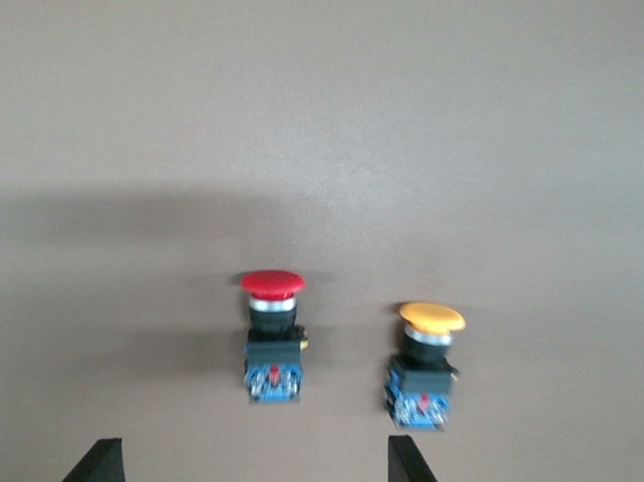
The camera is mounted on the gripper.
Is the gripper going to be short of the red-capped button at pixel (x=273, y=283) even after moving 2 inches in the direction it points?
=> Yes
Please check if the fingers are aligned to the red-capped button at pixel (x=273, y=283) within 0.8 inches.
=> No
